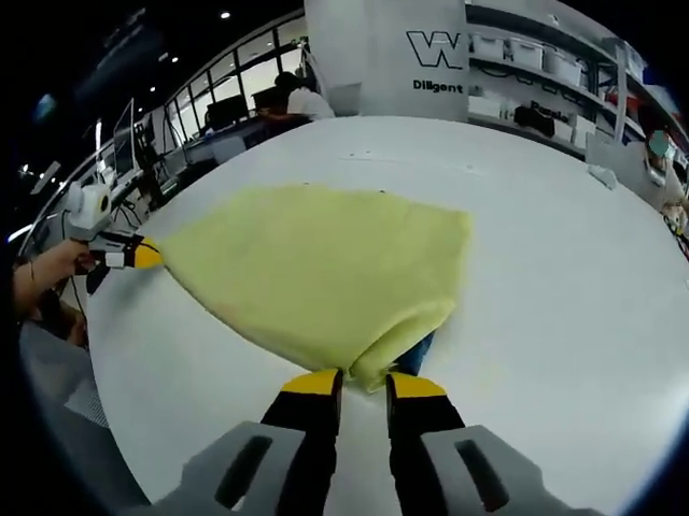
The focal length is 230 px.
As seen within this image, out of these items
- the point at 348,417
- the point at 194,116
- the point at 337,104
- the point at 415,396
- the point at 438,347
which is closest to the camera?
the point at 415,396

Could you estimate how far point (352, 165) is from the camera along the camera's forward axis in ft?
1.221

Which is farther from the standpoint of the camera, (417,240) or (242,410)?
(417,240)

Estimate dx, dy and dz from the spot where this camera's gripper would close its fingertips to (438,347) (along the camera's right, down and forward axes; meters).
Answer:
(0.041, -0.005, 0.008)

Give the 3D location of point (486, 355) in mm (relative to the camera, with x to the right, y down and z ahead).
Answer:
(85, 57, 125)

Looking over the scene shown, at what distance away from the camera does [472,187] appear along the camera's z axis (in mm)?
283

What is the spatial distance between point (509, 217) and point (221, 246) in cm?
35.1

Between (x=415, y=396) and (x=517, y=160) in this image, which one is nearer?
(x=415, y=396)

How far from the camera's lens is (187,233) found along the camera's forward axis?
10.76 inches

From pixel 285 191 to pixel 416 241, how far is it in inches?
8.48

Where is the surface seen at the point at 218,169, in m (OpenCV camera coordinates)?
(-0.424, -0.307, 0.546)

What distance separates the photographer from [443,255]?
18.4 centimetres

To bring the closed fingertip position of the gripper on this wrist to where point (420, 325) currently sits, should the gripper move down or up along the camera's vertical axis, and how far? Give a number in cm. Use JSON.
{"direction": "up", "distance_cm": 2.2}

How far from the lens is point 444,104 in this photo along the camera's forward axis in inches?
70.42

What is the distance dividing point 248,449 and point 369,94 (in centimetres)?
280.0

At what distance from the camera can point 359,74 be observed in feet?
5.565

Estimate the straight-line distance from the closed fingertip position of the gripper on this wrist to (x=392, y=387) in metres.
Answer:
0.038

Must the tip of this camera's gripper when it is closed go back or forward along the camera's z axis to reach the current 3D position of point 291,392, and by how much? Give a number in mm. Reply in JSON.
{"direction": "back", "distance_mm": 45}

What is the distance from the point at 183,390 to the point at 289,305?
11.8 cm

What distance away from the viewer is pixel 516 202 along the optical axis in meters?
0.252

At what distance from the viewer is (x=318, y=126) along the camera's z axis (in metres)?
0.772

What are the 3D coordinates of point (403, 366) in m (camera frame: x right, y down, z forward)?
(0.026, 0.055, 0.120)

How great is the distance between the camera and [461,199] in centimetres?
26.0

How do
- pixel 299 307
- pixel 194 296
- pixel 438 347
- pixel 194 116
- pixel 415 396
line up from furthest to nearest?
pixel 194 116 > pixel 194 296 > pixel 299 307 > pixel 438 347 > pixel 415 396

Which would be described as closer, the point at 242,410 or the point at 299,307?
the point at 242,410

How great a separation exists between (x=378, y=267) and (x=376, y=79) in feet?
8.660

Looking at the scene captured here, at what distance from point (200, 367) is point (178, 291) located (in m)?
0.111
